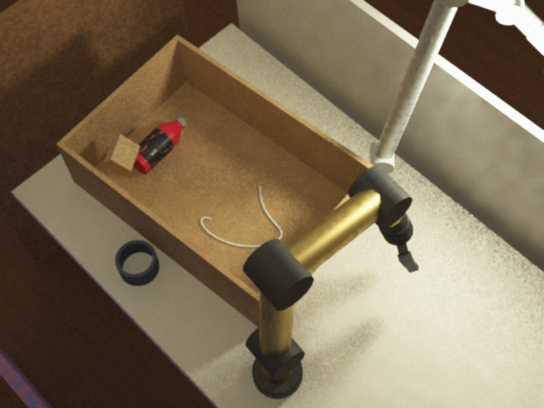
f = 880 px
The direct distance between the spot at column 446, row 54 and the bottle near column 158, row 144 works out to 1.5 m.
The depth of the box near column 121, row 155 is 2.0 m.
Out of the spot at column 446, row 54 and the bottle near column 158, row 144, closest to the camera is the bottle near column 158, row 144.
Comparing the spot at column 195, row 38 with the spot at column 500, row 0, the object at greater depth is the spot at column 195, row 38.
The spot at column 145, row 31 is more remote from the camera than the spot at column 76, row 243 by 0.4 m.
